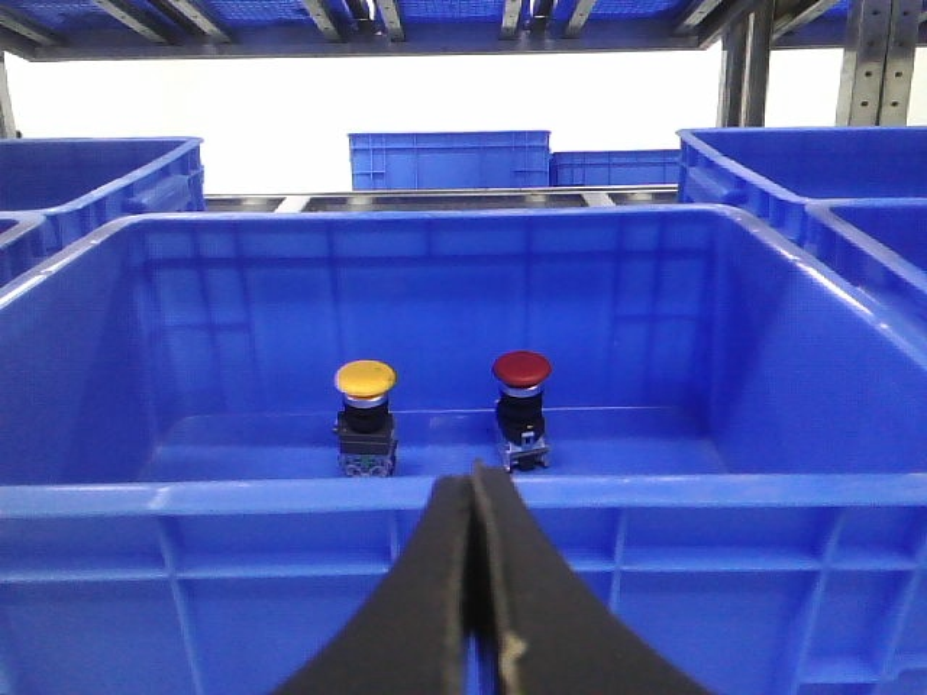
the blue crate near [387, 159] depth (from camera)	1.526 m
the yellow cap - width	0.038 m
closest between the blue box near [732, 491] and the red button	the blue box
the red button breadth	0.038 m
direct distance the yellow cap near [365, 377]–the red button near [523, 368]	0.103 m
